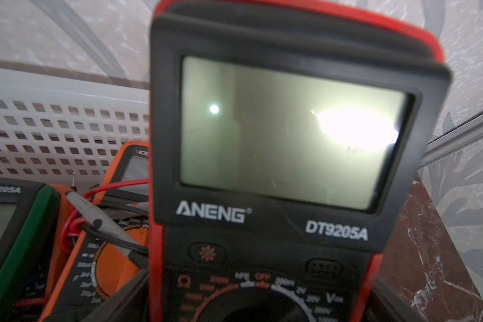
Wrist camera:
| finger-to-orange multimeter near (97, 272) gap | 10 centimeters. |
| planar fingertip move to the red-edged multimeter near (299, 90) | Right by 1 centimeter, up by 8 centimeters. |
